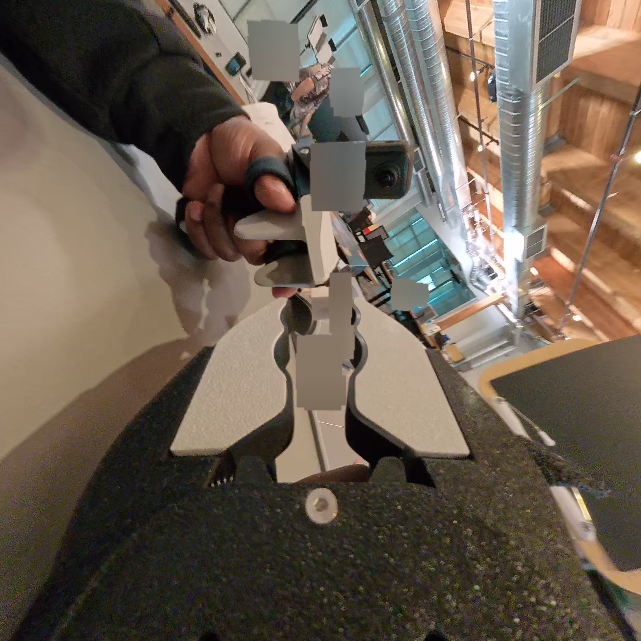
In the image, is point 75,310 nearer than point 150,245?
Yes

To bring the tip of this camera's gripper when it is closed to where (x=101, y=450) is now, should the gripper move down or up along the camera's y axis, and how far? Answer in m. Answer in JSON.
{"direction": "down", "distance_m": 0.064}

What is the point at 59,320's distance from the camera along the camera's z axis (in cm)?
12.3

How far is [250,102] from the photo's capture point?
1.70m

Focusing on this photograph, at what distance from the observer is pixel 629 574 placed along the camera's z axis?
349 mm

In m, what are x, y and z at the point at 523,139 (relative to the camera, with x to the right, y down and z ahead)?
(2.074, -1.852, 2.750)

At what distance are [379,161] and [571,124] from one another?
15.366 ft

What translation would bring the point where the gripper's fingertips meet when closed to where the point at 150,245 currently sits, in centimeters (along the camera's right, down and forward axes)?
(-12.4, -4.5, 5.1)

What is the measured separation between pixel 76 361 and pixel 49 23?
19.9cm

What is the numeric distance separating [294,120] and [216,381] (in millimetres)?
4141

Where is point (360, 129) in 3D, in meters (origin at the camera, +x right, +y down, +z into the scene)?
(0.744, -3.542, 4.975)

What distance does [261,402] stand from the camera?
7.4 cm

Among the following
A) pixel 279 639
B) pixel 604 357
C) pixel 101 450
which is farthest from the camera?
pixel 604 357

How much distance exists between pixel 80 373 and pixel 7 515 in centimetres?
5.2

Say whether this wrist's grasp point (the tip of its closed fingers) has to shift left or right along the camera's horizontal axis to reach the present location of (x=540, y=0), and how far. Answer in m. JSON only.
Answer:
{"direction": "right", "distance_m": 1.470}

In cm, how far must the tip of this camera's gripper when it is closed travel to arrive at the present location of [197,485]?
10.2

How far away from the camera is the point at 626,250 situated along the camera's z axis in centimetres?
343.7

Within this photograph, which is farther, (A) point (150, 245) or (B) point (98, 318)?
(A) point (150, 245)

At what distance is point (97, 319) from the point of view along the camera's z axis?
137 mm

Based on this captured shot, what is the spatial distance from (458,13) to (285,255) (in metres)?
5.40

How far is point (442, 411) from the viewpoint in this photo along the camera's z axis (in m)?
0.07

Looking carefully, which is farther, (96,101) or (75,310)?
(96,101)

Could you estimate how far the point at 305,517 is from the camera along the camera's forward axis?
0.159 feet

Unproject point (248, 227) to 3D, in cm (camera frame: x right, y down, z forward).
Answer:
(-4.4, -5.7, 16.4)

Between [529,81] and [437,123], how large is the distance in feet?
9.28

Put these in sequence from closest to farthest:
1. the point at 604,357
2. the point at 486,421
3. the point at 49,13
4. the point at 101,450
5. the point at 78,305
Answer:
the point at 486,421, the point at 101,450, the point at 78,305, the point at 49,13, the point at 604,357

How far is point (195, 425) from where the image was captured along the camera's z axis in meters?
0.07
